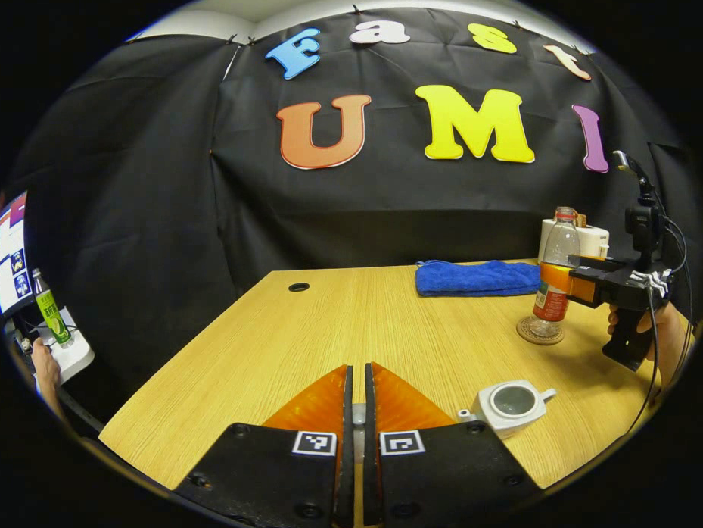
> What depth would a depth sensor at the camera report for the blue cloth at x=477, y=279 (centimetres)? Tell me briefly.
It's about 49.9 cm away.
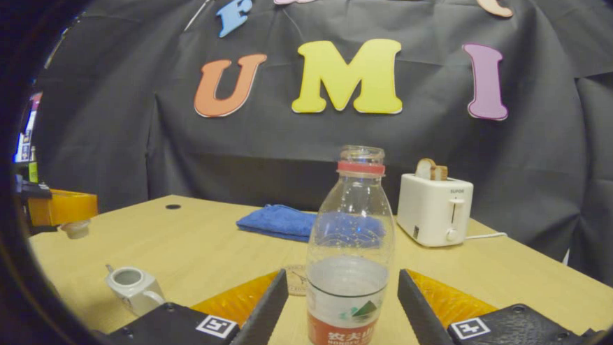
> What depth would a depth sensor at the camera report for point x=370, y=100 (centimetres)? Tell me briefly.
It's about 64.3 cm away.
